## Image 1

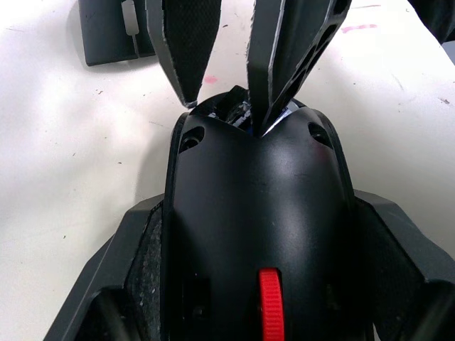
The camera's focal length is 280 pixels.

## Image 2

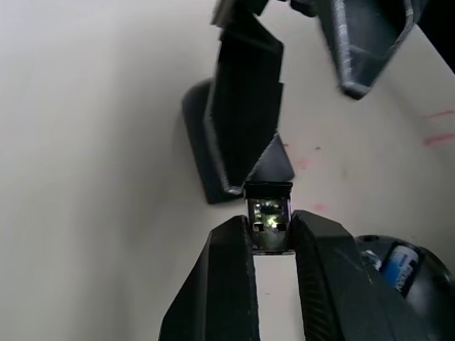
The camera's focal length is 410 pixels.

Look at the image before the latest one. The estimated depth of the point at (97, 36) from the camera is 14.4 centimeters.
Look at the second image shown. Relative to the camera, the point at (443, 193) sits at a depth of 22.8 centimeters.
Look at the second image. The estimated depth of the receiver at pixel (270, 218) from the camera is 10.3 centimeters.
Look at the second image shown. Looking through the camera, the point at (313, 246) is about 7.8 centimeters away.
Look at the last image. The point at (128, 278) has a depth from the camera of 22.0 centimeters.
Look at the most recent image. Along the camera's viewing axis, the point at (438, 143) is 24.9 centimeters out.
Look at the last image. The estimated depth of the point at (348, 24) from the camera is 7.3 centimeters.
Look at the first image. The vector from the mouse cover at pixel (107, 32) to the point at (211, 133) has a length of 9.7 centimeters.
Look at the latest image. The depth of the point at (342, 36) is 7.2 centimeters.
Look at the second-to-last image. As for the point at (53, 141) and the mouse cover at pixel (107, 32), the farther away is the mouse cover at pixel (107, 32).
